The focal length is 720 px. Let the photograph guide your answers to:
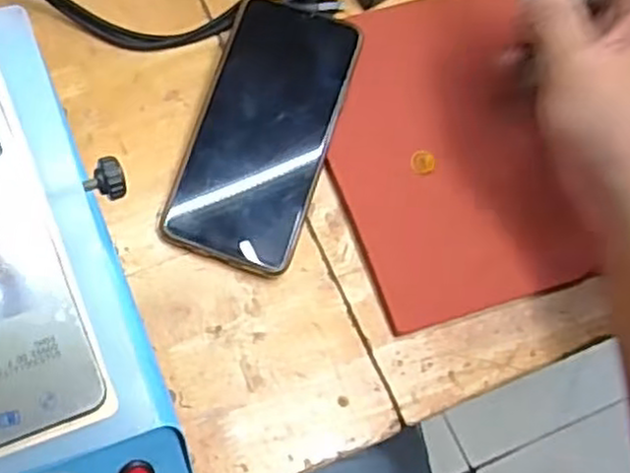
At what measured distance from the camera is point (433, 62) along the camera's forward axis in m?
0.484

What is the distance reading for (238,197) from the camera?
16.79 inches

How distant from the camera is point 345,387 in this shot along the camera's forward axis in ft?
1.385

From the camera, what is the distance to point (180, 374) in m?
0.399

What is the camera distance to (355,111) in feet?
1.510

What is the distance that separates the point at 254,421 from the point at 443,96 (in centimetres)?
22.7

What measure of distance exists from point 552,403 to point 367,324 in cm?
82.6

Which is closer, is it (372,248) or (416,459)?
(372,248)

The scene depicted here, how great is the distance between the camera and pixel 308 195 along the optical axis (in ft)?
1.436

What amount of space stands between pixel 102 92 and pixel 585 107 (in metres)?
0.260

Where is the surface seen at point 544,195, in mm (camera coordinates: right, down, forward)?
(127, -22, 467)

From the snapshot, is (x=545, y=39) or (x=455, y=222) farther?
(x=455, y=222)

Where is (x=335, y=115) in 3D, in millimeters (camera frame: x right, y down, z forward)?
(9, -72, 455)

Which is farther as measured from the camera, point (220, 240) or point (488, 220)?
point (488, 220)

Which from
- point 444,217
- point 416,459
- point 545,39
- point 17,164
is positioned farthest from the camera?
point 416,459

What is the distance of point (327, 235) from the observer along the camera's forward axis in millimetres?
448

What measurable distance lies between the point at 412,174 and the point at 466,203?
3.6cm

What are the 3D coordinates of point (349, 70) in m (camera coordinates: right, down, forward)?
(0.018, -0.100, 0.466)

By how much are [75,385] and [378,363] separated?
0.220 metres

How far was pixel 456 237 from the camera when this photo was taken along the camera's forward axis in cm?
46.4

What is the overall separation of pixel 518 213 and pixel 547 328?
2.73 inches

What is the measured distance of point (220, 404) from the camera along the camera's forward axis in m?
0.401

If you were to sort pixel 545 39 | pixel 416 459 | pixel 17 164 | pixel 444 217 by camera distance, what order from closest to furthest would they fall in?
1. pixel 17 164
2. pixel 545 39
3. pixel 444 217
4. pixel 416 459
